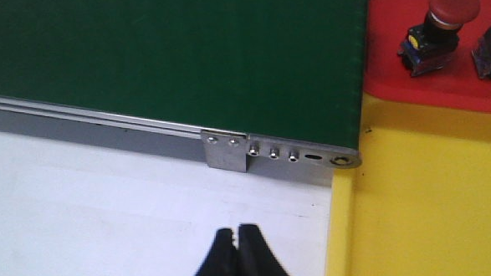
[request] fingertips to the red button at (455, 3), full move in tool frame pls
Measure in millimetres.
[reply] 161 right, then 62 up, then 233 forward
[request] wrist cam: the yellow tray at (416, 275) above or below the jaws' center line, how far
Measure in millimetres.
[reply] 126 down
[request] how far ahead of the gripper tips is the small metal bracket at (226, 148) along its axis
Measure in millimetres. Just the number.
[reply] 188
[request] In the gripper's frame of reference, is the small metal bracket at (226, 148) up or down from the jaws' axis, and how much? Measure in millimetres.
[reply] 37 down
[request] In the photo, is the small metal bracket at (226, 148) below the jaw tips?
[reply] no
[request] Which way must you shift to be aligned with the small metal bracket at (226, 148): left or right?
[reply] left
